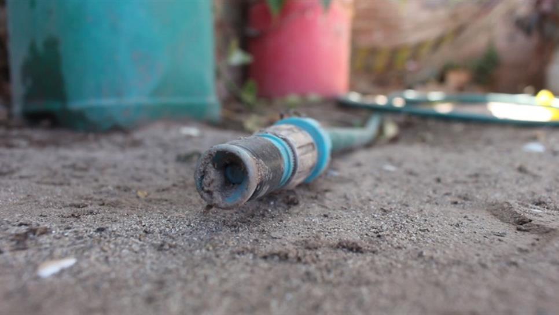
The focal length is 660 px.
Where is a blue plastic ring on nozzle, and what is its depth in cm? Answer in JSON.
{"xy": [317, 140], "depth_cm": 35.8}
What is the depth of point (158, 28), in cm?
53.4
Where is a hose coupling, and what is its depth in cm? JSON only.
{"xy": [263, 162], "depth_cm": 29.1}
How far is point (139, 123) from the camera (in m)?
0.534
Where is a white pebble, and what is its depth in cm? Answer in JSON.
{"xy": [54, 266], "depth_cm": 25.8}
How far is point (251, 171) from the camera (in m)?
0.280
